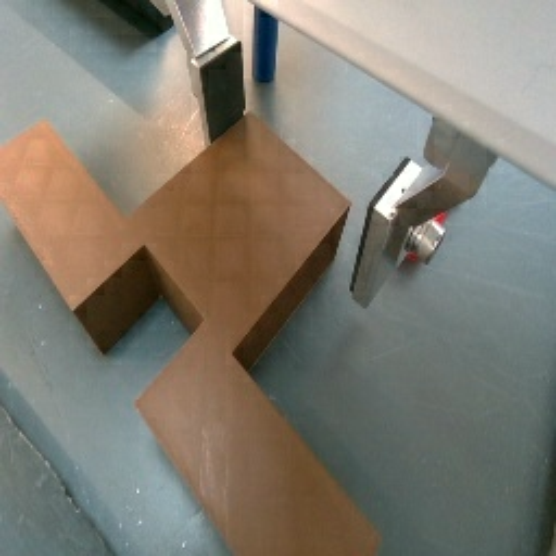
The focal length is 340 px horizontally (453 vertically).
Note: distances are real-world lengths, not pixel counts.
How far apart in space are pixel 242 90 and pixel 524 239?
0.529 feet

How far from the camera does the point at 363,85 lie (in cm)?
22.3

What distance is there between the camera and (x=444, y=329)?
0.16 m

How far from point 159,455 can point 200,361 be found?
3.5 centimetres

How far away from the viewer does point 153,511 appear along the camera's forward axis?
0.398 feet

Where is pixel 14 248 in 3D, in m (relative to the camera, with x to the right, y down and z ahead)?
(-0.122, -0.010, 0.159)

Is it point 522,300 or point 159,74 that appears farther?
point 159,74

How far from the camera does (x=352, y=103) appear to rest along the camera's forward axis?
0.22 metres

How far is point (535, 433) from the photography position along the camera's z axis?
141 mm

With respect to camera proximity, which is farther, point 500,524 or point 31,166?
point 31,166

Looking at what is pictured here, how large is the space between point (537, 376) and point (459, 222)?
0.07 m

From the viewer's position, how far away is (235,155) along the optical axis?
0.526 ft

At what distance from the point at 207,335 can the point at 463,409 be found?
11.0cm

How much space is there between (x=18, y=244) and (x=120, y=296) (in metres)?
0.07

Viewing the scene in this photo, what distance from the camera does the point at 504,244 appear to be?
0.588 ft

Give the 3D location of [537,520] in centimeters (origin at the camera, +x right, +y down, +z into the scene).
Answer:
(10.1, 6.9, 12.8)

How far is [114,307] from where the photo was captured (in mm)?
136

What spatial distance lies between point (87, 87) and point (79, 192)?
0.09 metres

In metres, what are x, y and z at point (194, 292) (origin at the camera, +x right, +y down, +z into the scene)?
(-0.030, 0.004, 0.130)

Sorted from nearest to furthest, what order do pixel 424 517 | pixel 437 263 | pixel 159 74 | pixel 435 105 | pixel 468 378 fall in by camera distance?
pixel 435 105, pixel 424 517, pixel 468 378, pixel 437 263, pixel 159 74

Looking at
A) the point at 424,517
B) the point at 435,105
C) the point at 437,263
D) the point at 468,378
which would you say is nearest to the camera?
the point at 435,105

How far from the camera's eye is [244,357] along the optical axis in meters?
0.13
